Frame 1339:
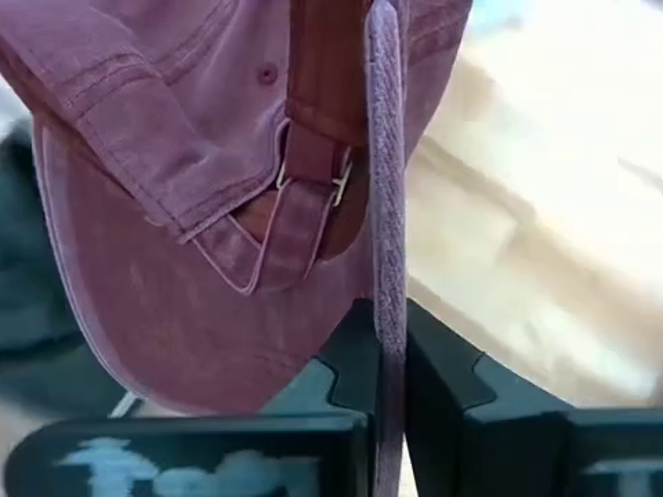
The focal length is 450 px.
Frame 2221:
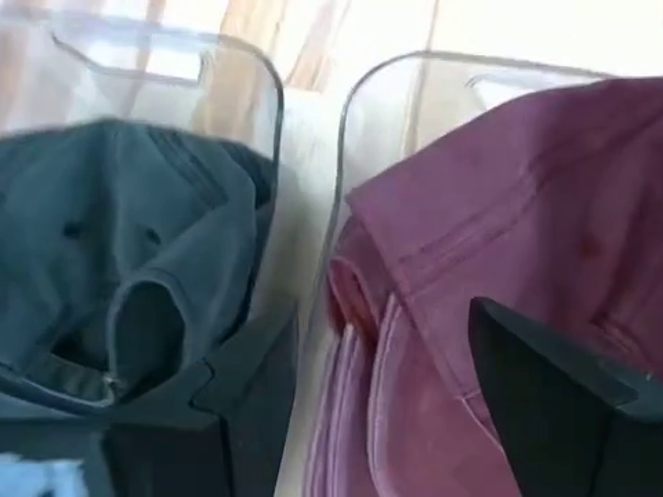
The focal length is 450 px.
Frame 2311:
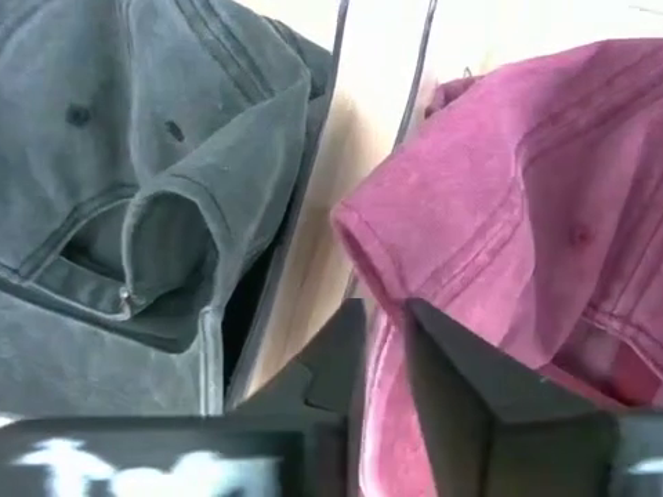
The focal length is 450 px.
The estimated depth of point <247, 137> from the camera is 5 inches.
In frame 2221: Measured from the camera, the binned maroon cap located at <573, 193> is 6 inches away.
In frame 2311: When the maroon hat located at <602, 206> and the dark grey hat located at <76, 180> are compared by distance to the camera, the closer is the maroon hat.
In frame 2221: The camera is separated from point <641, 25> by 11 inches.
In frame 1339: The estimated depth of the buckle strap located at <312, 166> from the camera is 6 inches.
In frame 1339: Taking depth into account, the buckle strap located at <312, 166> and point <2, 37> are 4 inches apart.
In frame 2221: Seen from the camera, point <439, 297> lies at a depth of 6 inches.
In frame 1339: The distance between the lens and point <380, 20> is 3 inches.
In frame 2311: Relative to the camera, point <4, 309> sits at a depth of 8 inches.
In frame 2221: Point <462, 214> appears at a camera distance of 6 inches.
